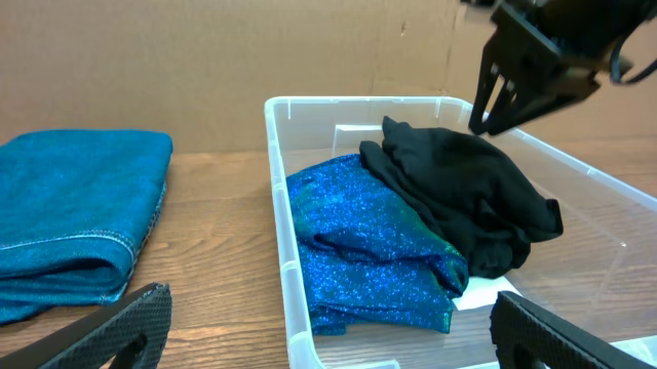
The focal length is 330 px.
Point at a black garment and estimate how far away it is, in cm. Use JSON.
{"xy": [455, 177], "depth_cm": 34.0}
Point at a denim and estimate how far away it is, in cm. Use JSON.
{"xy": [83, 177], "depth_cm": 38.3}
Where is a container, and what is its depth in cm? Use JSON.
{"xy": [587, 275], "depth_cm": 30.6}
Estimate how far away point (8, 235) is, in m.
0.294
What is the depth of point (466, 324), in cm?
29.8
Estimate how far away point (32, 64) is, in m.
0.475
